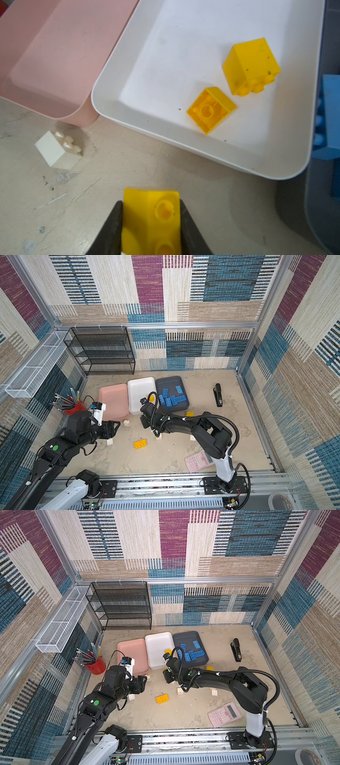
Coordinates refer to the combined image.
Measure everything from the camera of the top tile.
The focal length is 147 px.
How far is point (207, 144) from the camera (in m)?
0.153
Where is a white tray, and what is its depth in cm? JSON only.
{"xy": [167, 45], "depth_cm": 20.1}
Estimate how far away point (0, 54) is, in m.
0.212
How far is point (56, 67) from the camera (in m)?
0.217
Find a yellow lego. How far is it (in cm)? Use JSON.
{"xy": [152, 226], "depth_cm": 7.1}
